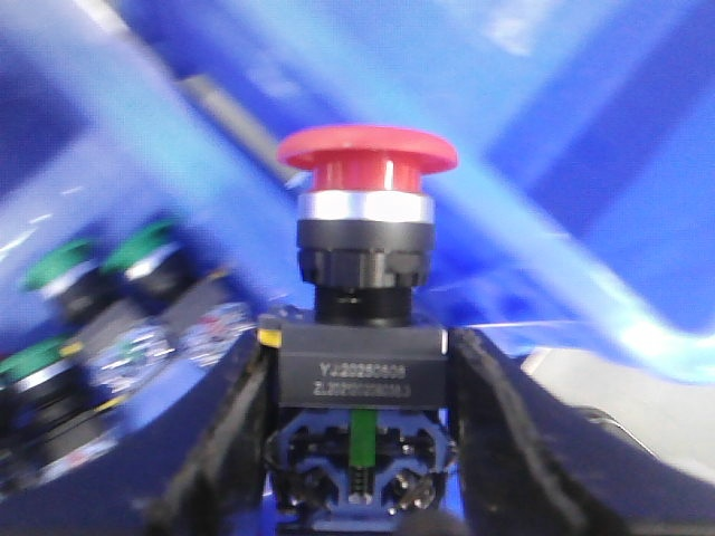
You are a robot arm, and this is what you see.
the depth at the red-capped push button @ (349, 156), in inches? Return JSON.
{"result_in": 4.0}

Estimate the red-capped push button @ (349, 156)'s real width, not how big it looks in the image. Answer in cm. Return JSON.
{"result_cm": 1.1}

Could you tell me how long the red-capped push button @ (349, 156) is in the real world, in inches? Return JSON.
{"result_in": 1.4}

